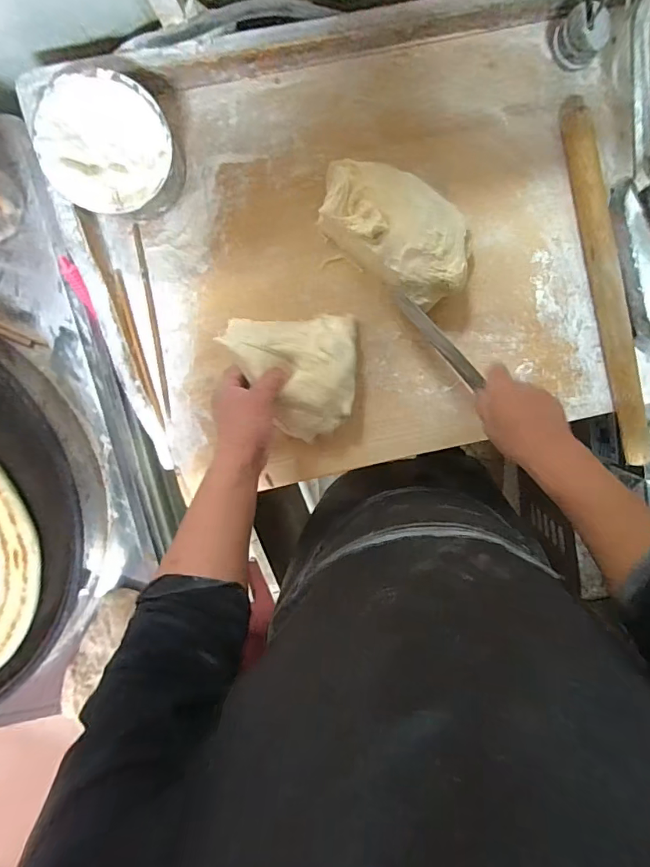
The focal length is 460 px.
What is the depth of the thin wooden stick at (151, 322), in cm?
57.5
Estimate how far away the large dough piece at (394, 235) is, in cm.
53.8
